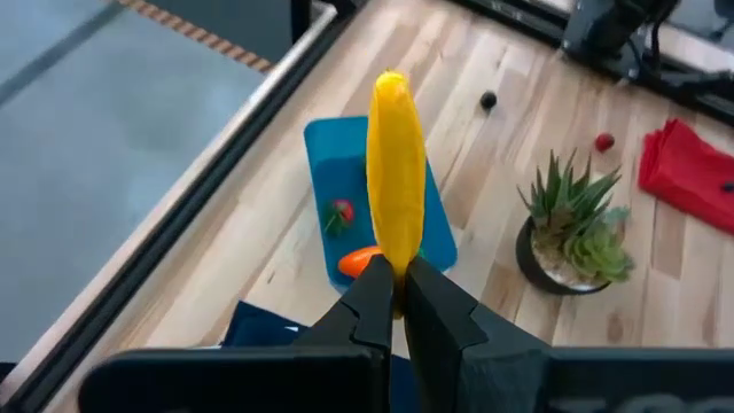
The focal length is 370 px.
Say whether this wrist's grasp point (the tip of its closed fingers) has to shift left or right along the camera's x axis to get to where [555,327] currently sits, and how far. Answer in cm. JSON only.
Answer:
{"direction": "right", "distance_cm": 19.6}

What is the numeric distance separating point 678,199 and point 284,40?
164.8cm

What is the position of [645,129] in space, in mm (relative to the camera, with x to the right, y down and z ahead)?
(415, -121, 553)

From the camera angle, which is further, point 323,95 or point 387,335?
point 323,95

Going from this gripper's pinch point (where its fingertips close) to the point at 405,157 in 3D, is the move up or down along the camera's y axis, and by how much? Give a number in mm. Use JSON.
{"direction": "up", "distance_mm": 32}

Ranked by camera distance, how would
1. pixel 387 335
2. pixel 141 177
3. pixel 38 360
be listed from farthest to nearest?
pixel 141 177 > pixel 38 360 > pixel 387 335

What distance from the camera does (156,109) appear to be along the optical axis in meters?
1.462

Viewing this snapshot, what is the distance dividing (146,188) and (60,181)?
11.31 inches

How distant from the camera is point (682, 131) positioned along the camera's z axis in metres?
0.514

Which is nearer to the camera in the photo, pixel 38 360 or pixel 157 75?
pixel 38 360

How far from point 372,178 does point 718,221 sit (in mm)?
605

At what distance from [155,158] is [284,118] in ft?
3.716

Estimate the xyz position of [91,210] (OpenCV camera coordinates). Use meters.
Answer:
(-0.953, 0.003, 1.260)

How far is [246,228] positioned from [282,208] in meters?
0.046

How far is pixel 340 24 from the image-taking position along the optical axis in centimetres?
54.4

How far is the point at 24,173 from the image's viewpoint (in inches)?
50.43

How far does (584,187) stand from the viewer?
356mm

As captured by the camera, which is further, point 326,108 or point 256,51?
point 256,51

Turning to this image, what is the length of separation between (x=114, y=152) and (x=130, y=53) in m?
0.500

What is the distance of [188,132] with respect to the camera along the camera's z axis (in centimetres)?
143.9

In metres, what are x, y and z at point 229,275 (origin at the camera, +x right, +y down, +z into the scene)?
(-0.145, 0.069, 0.386)

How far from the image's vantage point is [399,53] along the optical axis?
55.2 centimetres

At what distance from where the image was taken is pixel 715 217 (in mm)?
487

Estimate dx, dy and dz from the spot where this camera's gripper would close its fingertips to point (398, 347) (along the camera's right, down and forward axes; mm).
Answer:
(19, 120, 266)

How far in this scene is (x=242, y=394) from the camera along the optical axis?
1.40 inches

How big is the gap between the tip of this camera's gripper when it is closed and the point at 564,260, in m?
0.328

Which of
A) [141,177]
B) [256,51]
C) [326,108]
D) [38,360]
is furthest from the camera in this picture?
[256,51]
